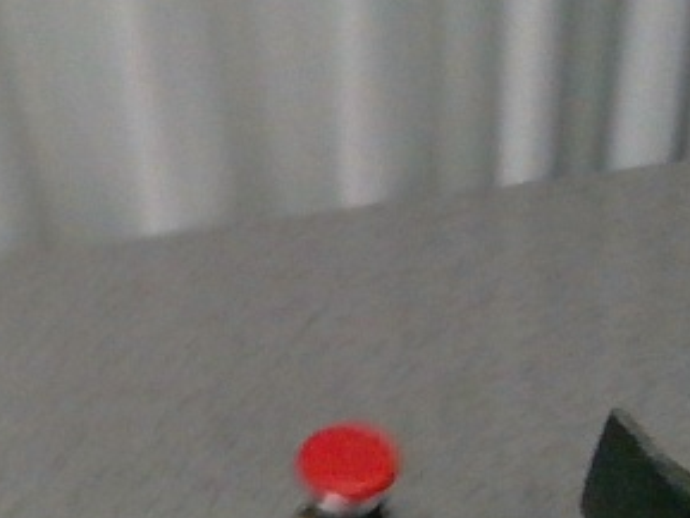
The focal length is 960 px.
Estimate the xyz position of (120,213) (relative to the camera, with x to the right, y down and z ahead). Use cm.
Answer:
(-16.0, -3.2, 66.7)

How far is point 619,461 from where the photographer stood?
10.1cm

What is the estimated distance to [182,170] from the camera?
0.65m

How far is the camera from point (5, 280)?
0.62 m

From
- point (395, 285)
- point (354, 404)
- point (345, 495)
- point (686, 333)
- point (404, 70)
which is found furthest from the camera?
point (404, 70)

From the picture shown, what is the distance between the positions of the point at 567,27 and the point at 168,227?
305 mm

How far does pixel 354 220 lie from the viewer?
2.206 ft

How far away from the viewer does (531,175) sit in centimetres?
71.6

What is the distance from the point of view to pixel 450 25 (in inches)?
26.39

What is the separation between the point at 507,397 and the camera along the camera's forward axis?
50.7 cm

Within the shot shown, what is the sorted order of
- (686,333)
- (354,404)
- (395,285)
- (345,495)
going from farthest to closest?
(395,285)
(686,333)
(354,404)
(345,495)

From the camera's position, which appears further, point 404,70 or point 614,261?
point 404,70

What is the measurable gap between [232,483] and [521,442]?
0.458ft

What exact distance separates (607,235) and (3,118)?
0.40 m

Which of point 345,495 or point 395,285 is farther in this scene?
point 395,285

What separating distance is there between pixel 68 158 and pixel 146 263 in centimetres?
9.8

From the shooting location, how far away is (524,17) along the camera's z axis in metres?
0.66

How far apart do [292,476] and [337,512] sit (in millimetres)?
103

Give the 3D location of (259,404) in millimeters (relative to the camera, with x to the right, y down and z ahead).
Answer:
(-46, 77, 505)

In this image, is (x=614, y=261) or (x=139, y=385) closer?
(x=139, y=385)

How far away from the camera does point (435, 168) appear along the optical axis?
2.375 feet

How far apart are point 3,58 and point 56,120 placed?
5.6 cm

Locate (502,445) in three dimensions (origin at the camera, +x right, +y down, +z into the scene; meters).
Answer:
(0.073, 0.089, 0.476)
